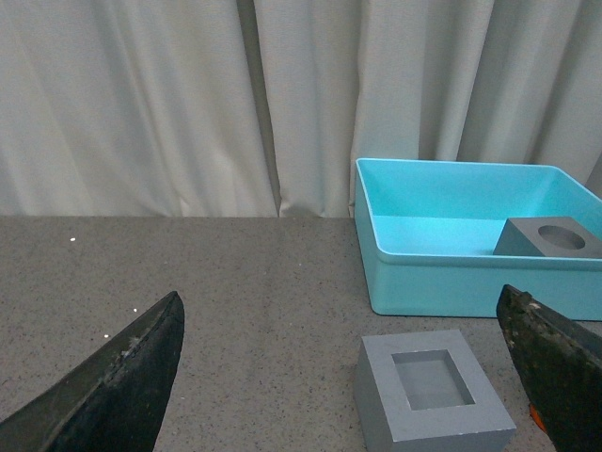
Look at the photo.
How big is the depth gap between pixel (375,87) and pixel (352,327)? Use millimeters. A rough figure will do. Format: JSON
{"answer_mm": 73}
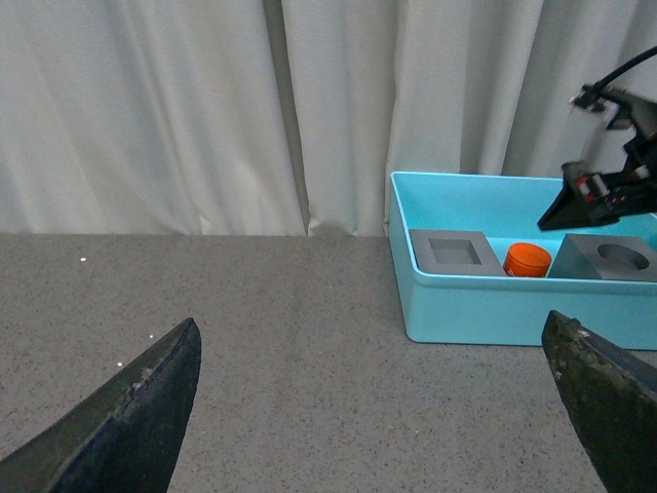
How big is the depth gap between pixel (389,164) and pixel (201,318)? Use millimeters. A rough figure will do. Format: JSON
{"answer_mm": 97}
